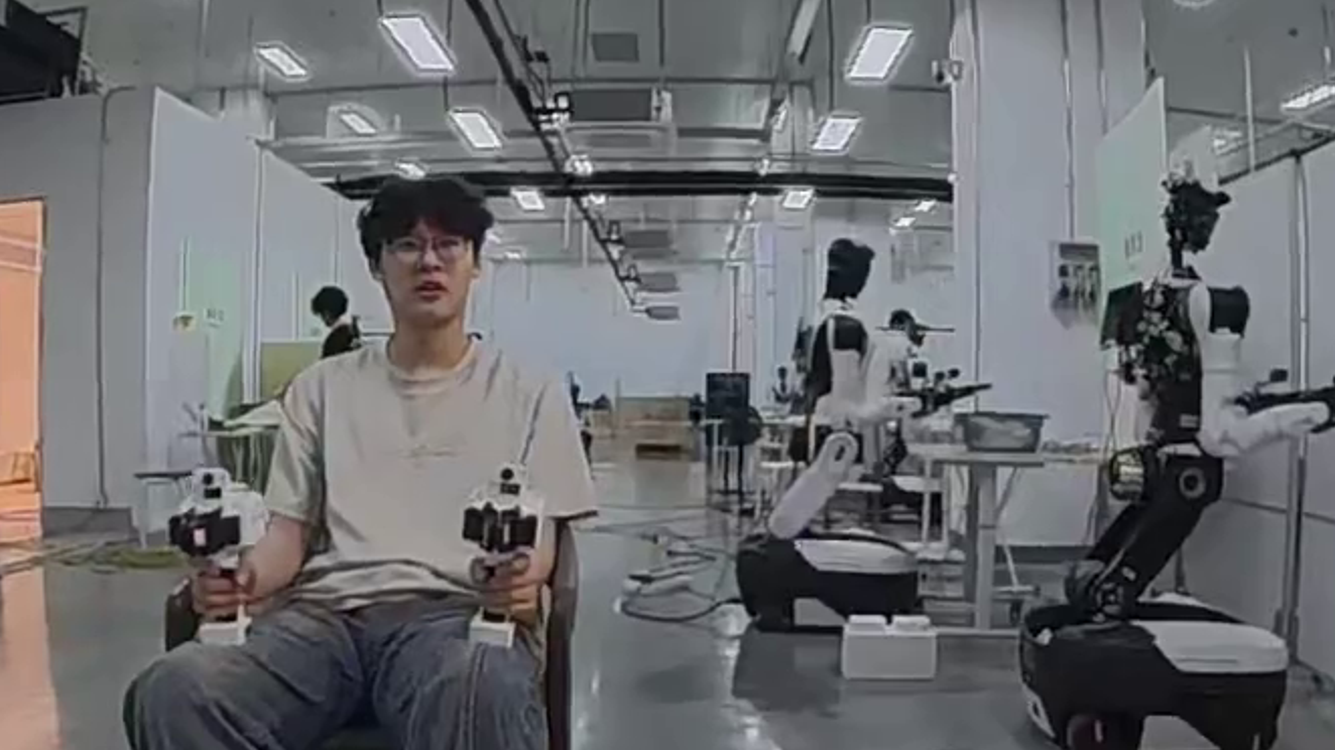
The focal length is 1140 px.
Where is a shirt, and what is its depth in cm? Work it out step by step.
Pixel: (394, 452)
Edge pixels: (418, 376), (443, 594)
Size in the image = √((443 - 418)² + (594 - 376)²) = 219 px
Actual size ≈ 30.5 cm
Distance = focal length · actual size / size in the image = 1140 · 30.5 / 219 = 158.8 cm
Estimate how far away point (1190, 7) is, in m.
7.228
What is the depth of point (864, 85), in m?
7.640
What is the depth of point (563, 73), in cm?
826.0
